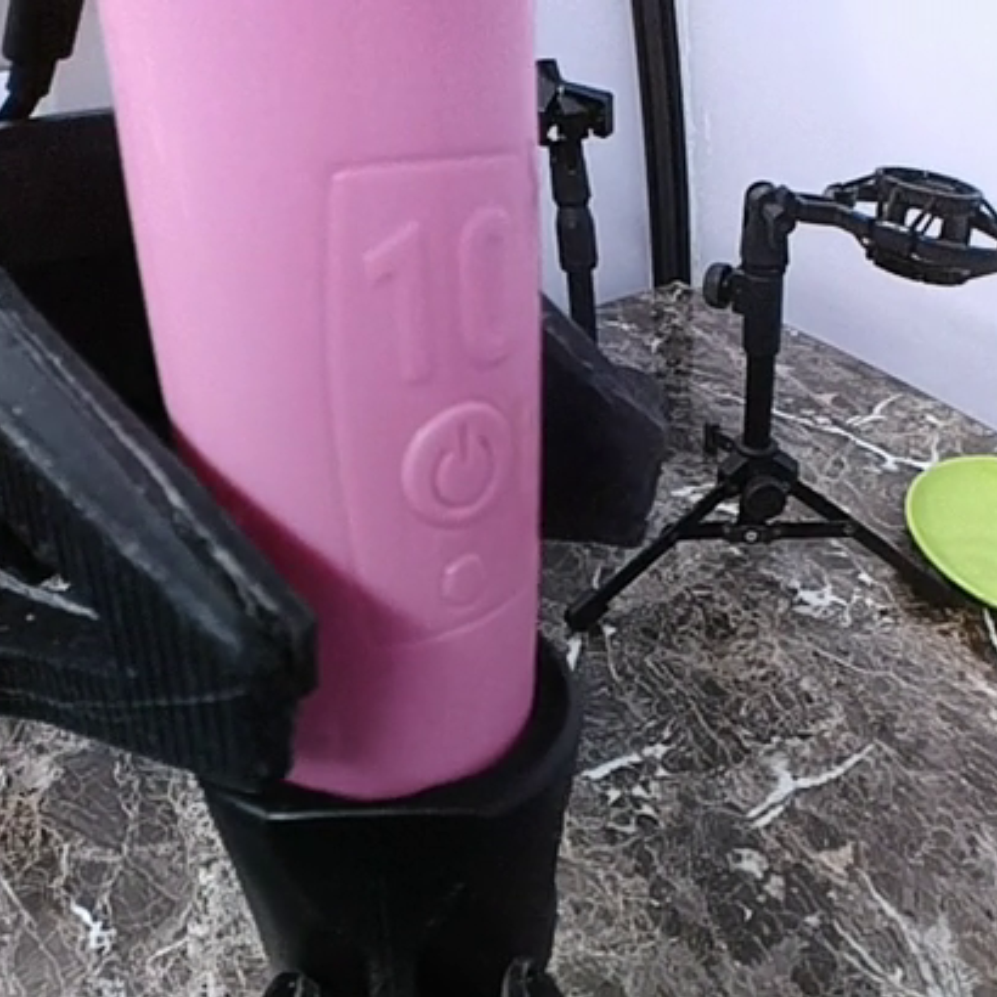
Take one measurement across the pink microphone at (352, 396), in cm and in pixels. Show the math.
Actual size ≈ 2.8 cm
Endpoints: (168, 401), (538, 392)
Apparent size = sqrt((538 - 168)^2 + (401 - 392)^2) = 370 px
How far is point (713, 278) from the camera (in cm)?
34.5
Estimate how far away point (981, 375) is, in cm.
50.2
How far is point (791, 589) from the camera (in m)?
0.40
